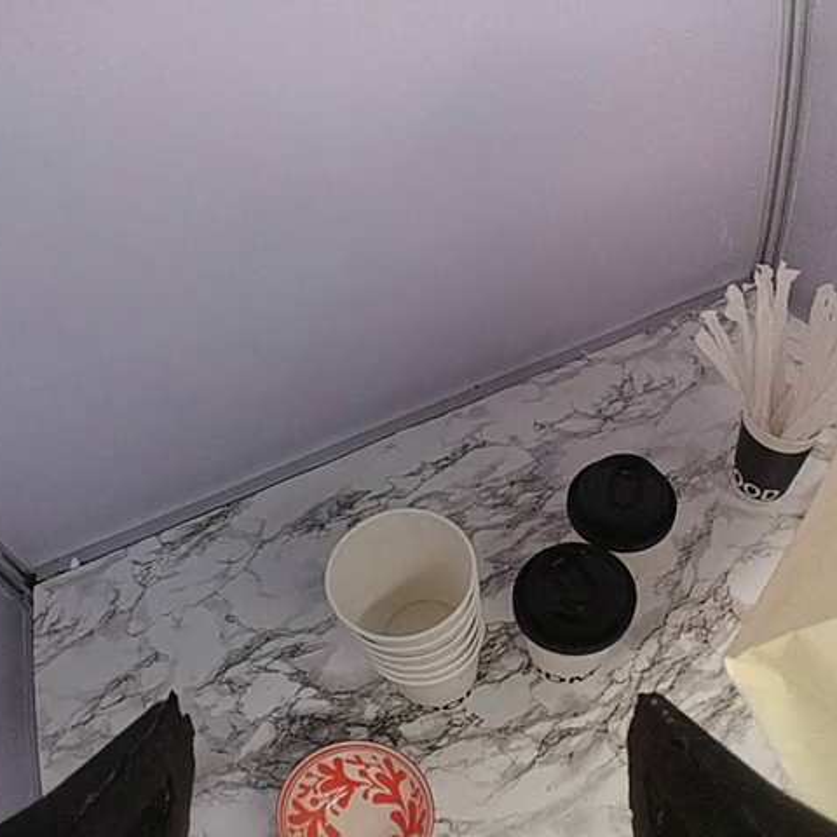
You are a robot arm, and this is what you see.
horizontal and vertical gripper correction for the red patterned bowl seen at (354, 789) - 3.9 centimeters left, 33.5 centimeters down
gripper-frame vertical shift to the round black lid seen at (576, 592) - 17.6 centimeters down
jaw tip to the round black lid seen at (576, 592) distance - 32.3 centimeters
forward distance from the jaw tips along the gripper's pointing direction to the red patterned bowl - 18.6 centimeters
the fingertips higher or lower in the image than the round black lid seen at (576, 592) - lower
